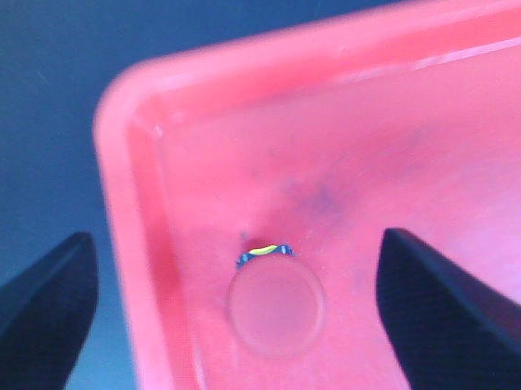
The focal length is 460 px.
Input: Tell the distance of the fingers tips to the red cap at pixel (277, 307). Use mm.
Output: 71 millimeters
